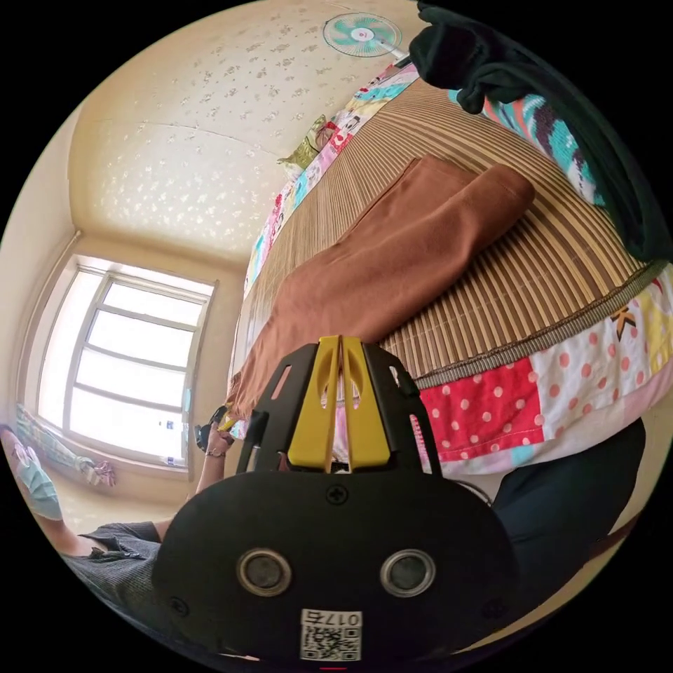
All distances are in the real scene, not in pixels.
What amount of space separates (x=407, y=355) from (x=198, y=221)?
91.22 inches

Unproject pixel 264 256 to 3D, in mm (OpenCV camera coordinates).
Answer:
(-497, -590, 1216)

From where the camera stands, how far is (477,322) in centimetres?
15.7

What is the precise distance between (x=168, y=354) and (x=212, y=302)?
748 mm

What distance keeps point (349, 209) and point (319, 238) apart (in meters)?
0.136

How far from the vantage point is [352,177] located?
0.441m

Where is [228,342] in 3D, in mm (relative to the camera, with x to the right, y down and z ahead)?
(-1133, -11, 1859)

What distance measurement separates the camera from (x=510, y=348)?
127mm

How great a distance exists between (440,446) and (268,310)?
0.769m

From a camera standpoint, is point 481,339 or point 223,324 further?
point 223,324

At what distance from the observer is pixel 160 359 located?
1.559 meters

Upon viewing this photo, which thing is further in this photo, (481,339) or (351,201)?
(351,201)

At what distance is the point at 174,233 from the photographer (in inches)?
59.01

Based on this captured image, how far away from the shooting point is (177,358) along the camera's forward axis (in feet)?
5.506

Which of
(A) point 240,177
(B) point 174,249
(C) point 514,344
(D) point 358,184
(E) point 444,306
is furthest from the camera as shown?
(B) point 174,249

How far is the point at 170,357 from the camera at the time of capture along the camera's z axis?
5.340 ft

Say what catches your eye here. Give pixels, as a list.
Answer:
- pants [406,238]
- person [104,554]
- mat [533,280]
- fan [362,33]
- window [119,364]

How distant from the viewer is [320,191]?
63.2 cm
